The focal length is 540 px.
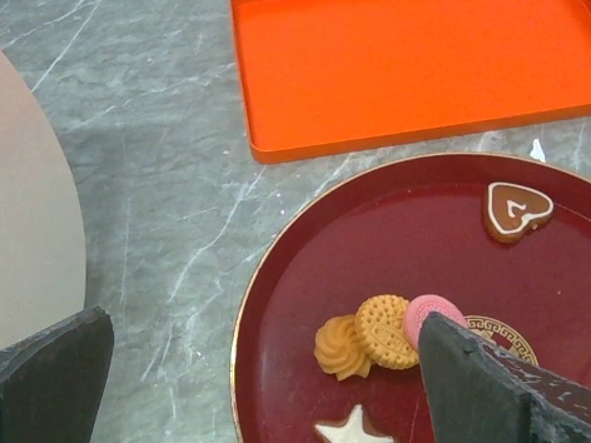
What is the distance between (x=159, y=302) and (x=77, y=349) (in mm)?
252

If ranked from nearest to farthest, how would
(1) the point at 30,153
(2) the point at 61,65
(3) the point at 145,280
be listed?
(1) the point at 30,153, (3) the point at 145,280, (2) the point at 61,65

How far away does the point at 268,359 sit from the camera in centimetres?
33.7

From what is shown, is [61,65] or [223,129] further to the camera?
[61,65]

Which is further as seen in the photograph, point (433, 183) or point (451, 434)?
point (433, 183)

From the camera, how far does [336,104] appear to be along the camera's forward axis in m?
0.46

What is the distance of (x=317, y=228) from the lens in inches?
15.07

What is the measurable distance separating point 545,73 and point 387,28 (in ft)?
0.46

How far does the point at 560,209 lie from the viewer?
1.268 ft

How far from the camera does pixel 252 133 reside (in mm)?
439

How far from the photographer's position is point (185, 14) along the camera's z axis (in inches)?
20.92

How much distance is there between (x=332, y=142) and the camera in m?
0.42

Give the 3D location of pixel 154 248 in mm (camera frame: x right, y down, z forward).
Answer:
(-103, 20, 392)

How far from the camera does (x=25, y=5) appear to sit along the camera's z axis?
0.56 metres

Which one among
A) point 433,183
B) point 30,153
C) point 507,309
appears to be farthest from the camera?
point 433,183

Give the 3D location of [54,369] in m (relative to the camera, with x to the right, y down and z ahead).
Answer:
(-0.050, 0.031, 0.110)

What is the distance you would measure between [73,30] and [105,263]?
0.27 m

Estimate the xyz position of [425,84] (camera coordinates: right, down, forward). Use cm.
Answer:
(10.9, -11.4, 46.2)

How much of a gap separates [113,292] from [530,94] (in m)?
0.36

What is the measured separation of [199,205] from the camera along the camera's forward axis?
41.0 centimetres

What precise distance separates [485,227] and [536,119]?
11.0 centimetres

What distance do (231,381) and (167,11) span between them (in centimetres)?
38.3

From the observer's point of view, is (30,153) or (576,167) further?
(576,167)
